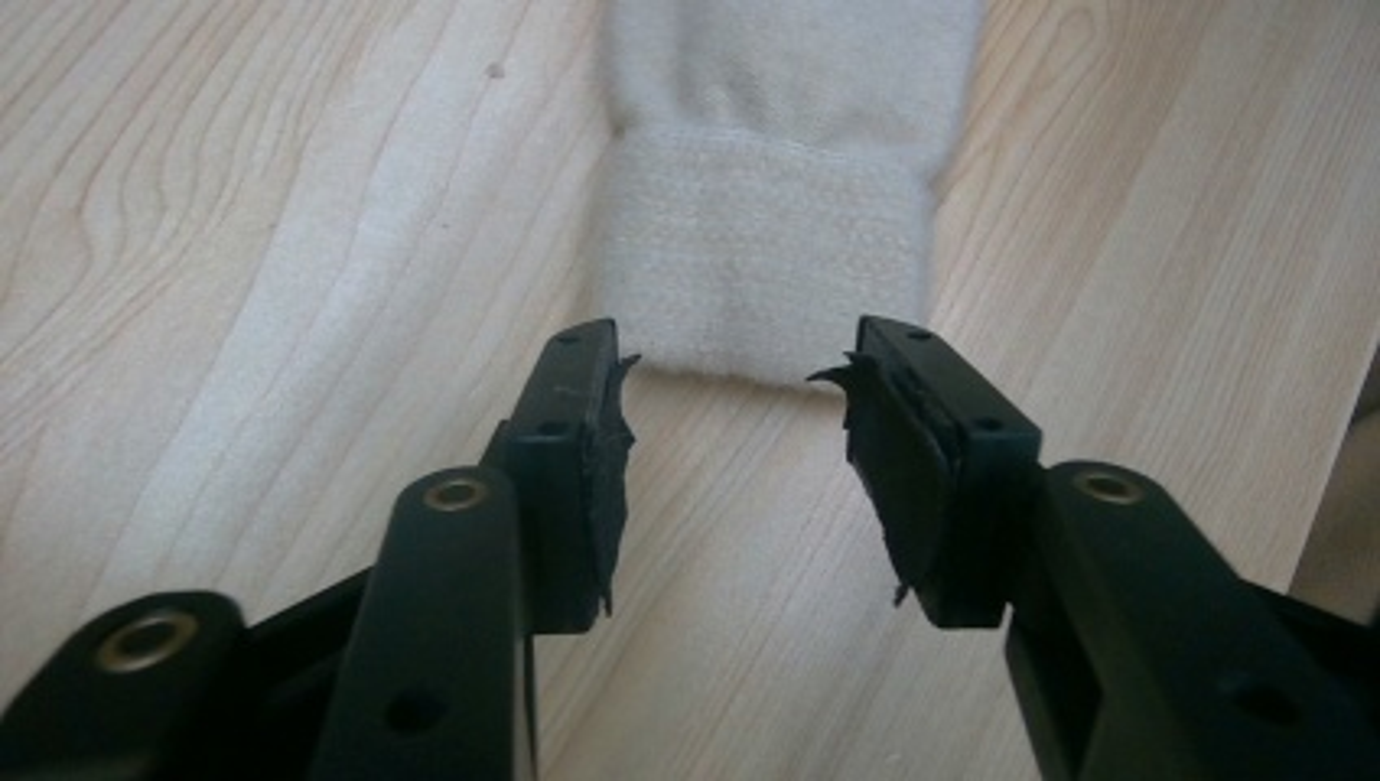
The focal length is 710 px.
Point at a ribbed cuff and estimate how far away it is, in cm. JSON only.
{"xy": [766, 245], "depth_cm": 16.9}
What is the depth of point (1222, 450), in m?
0.180
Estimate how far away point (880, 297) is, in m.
0.169
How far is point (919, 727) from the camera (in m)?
0.156
